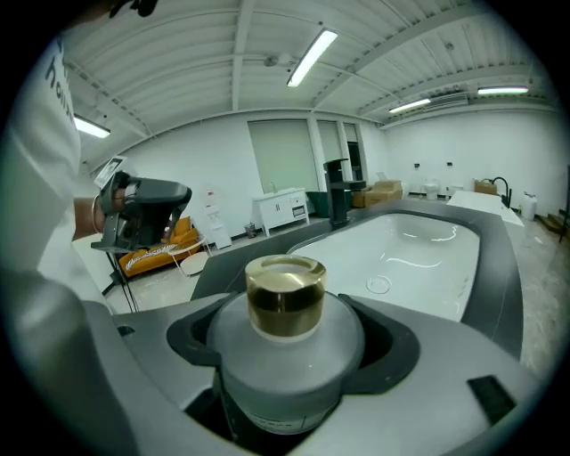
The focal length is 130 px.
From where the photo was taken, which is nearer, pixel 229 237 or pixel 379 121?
pixel 229 237

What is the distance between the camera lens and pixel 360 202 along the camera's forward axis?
3.151 m

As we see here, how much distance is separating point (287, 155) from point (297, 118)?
110.6cm

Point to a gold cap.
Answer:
(286, 293)

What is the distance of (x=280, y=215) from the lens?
109.31 inches

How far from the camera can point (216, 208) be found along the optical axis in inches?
99.09

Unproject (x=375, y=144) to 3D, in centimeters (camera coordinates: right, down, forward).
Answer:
(312.4, -304.4, 383.2)

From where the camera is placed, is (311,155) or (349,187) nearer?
(349,187)

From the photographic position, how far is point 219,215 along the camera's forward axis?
2.563 meters

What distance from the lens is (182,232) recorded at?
2487 mm

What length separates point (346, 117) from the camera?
10.826ft

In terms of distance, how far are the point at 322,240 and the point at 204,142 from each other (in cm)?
331.4

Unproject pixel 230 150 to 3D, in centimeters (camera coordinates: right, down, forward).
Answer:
(-124.3, -171.8, 255.3)

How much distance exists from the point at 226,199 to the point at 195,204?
2.266 feet

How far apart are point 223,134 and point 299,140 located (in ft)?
6.130

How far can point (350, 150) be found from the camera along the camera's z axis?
12.629 ft

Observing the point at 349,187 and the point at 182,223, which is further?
the point at 182,223

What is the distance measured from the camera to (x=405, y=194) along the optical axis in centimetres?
372.8
